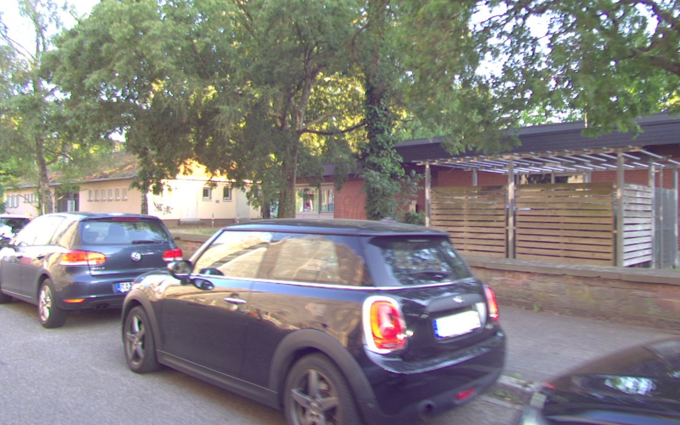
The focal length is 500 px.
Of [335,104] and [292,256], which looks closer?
[292,256]

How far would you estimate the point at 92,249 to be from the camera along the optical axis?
21.5 feet

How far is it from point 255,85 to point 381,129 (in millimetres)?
4261

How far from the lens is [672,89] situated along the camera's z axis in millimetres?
8888

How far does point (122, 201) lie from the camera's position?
34986 mm

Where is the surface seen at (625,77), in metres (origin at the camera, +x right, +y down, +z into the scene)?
(3.51, -1.61, 5.91)

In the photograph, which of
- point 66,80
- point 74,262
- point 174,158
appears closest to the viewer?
point 74,262

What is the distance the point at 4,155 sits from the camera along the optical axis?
26715 millimetres

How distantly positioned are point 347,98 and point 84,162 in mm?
16599

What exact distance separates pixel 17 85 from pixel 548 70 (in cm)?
2580

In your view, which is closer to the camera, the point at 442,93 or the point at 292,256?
the point at 292,256

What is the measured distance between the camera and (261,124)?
13.0m

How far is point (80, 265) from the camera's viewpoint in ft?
21.2

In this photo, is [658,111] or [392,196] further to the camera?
[392,196]

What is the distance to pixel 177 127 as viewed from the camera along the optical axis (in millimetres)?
14373

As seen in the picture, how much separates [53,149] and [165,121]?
1904 cm

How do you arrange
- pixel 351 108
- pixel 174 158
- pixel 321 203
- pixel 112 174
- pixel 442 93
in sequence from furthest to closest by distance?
pixel 112 174 > pixel 321 203 > pixel 351 108 > pixel 174 158 > pixel 442 93

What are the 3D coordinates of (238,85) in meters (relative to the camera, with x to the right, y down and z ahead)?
(-2.26, -2.78, 11.40)

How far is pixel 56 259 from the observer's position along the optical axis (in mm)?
6496

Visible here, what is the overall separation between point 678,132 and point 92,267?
48.5 feet

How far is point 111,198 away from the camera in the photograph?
3629 cm

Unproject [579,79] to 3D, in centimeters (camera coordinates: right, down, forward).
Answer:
(291, -157, 586)

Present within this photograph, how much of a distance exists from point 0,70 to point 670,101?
3144 centimetres
